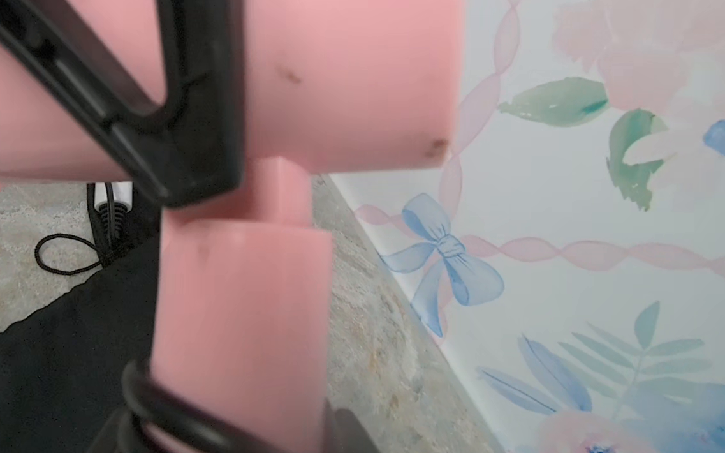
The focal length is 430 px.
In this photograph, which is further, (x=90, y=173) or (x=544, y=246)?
(x=544, y=246)

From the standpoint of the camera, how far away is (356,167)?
0.08m

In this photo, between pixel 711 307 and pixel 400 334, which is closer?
pixel 711 307

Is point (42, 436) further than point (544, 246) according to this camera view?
No

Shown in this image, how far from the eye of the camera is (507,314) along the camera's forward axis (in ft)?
1.86

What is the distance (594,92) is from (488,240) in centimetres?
17.2

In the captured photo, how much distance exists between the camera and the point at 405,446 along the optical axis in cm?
52.3

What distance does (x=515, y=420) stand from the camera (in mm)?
593

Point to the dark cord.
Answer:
[183, 441]

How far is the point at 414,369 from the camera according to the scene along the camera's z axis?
1.946ft

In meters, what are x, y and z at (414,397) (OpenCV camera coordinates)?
(0.052, 0.188, 0.571)

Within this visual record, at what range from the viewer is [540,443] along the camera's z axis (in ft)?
1.92

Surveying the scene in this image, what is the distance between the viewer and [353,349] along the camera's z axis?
0.53m

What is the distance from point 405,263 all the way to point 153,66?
56.0 centimetres

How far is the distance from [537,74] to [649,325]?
0.24 m

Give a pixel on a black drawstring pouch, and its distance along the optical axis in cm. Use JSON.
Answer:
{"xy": [51, 367], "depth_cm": 26.9}

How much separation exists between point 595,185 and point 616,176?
18 mm

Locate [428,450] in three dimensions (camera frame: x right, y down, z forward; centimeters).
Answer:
(6.3, 23.2, 54.6)

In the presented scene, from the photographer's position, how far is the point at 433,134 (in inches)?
2.76
